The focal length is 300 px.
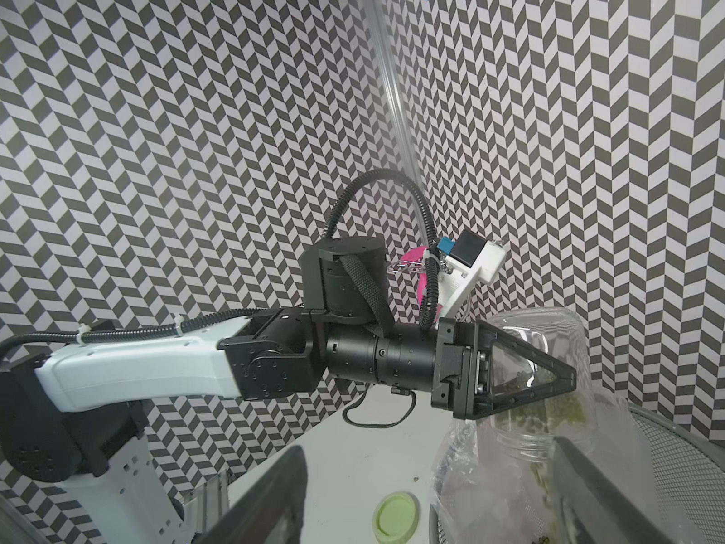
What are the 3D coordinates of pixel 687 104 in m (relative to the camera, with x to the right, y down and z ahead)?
(0.371, -0.181, 0.306)

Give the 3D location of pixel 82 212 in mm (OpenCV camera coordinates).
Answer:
(-475, -93, 597)

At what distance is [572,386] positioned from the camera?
0.192 meters

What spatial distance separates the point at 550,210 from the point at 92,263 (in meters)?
0.824

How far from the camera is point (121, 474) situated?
1.185ft

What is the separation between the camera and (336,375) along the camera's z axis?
0.913 feet

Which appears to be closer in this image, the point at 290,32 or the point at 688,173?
the point at 688,173

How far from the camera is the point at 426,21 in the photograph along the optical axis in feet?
2.047

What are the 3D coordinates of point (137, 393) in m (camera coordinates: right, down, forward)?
(-0.200, 0.103, 0.301)

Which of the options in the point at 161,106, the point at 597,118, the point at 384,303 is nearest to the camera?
the point at 384,303

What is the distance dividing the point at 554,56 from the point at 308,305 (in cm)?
48.0

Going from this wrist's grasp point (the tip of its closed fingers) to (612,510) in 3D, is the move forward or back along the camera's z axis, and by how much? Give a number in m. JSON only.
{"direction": "back", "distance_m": 0.037}

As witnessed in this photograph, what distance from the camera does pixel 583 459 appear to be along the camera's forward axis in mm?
69

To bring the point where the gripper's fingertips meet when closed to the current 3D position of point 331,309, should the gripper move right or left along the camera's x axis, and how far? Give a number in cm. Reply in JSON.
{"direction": "left", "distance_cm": 4.1}

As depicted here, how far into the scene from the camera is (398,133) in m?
0.832

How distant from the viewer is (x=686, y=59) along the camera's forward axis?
29.6cm

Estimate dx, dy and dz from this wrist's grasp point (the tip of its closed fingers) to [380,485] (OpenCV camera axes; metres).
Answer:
(0.020, 0.330, 0.483)

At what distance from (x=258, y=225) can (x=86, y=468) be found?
47.6 centimetres

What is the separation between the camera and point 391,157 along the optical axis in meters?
0.842

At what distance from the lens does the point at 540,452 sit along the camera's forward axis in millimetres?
239

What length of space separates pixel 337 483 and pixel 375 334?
50.0 cm

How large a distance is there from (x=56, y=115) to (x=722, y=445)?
114.4 centimetres

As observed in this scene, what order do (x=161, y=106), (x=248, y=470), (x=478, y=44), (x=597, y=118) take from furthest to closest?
(x=248, y=470) → (x=161, y=106) → (x=478, y=44) → (x=597, y=118)

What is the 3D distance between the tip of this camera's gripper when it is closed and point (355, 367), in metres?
0.176

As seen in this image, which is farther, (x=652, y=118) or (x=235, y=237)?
(x=235, y=237)

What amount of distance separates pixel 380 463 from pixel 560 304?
47.5 centimetres

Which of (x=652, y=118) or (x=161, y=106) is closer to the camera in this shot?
(x=652, y=118)
